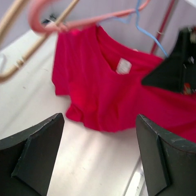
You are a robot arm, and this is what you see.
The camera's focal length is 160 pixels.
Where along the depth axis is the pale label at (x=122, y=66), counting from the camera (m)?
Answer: ~0.339 m
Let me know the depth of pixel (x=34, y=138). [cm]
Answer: ~9.3 cm
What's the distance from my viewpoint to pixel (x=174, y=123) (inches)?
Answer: ~12.2 in
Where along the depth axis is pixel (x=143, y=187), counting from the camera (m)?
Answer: ~0.454 m
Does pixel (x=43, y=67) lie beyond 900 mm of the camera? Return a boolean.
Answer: false
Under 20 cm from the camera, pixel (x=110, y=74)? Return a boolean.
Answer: false
